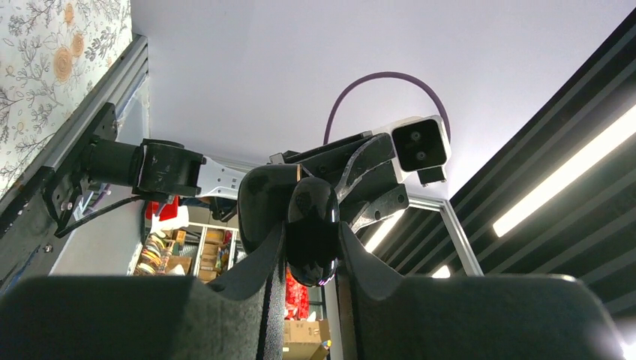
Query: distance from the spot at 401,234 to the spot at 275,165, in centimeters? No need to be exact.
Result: 351 centimeters
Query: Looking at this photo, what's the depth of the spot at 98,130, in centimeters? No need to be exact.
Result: 47 centimeters
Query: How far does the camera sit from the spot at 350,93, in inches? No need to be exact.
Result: 31 inches
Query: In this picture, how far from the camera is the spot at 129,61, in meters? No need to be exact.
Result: 0.57 meters
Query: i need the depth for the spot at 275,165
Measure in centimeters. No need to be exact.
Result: 16 centimeters
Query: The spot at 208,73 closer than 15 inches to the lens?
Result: no
